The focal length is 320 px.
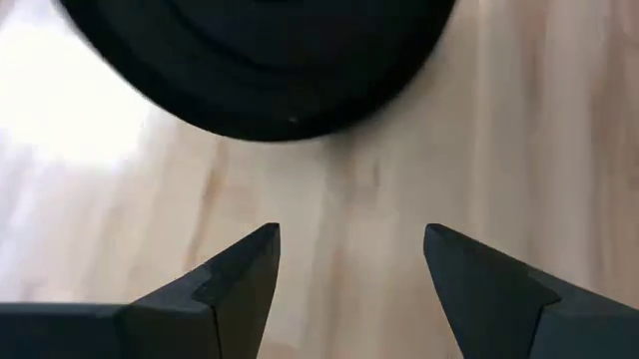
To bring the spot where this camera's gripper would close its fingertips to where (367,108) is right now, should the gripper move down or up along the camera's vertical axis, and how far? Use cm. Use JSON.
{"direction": "up", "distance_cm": 6.8}

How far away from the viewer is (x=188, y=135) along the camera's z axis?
0.823ft

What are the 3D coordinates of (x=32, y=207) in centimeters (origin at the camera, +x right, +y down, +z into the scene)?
(-24.3, 2.2, 26.9)

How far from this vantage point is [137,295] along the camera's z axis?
22.3 cm

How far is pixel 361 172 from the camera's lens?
0.21 m

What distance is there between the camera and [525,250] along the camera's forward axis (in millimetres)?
176

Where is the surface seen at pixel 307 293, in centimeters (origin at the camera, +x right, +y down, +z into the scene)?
(-0.9, 6.8, 19.7)

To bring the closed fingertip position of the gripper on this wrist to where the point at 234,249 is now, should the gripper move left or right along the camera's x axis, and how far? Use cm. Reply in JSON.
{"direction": "left", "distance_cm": 3.3}

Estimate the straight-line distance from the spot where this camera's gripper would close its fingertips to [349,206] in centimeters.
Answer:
9.6

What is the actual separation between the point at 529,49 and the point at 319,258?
0.19 metres

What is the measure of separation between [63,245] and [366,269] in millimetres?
236

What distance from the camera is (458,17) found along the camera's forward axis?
0.737ft

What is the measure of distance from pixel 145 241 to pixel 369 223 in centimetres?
16.2

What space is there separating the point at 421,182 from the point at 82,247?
254 mm

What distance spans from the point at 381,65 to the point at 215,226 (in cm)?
15.6

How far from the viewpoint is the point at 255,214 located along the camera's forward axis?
0.720ft

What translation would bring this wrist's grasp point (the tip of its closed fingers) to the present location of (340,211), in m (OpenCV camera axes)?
(0.002, 0.000, 0.097)

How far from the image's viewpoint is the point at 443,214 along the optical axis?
19.1cm

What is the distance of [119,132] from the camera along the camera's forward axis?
0.27 metres

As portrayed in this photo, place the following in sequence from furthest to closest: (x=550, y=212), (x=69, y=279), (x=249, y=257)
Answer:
(x=69, y=279), (x=550, y=212), (x=249, y=257)

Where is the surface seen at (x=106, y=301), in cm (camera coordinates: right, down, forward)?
(-15.3, 8.5, 22.7)

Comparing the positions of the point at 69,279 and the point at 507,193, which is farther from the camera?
the point at 69,279

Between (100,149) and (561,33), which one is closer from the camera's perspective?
(561,33)

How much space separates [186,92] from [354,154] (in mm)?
110

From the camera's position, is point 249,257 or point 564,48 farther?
point 564,48

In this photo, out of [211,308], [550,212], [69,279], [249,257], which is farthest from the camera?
[69,279]

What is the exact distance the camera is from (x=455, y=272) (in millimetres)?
87
